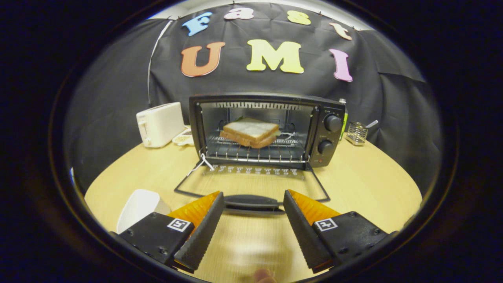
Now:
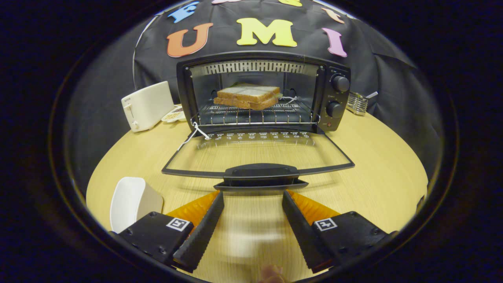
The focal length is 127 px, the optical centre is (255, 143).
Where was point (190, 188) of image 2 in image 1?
hidden
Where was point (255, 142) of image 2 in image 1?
[252, 175]
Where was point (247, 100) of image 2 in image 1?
[247, 139]
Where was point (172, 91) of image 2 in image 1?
[183, 112]
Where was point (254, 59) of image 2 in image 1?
[256, 101]
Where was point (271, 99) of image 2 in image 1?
[268, 138]
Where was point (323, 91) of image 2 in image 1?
[316, 131]
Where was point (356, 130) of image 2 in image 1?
[351, 162]
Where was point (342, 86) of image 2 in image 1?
[334, 126]
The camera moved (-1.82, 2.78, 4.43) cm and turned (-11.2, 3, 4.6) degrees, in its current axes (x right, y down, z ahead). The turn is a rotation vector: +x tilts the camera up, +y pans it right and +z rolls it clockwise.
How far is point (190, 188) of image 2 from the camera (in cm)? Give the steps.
In image 1: hidden, so can't triangulate
Depth ≈ 15.6 cm
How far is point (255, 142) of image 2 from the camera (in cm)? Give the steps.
In image 1: (252, 175)
Lens distortion: too large to triangulate
Depth ≈ 25.3 cm
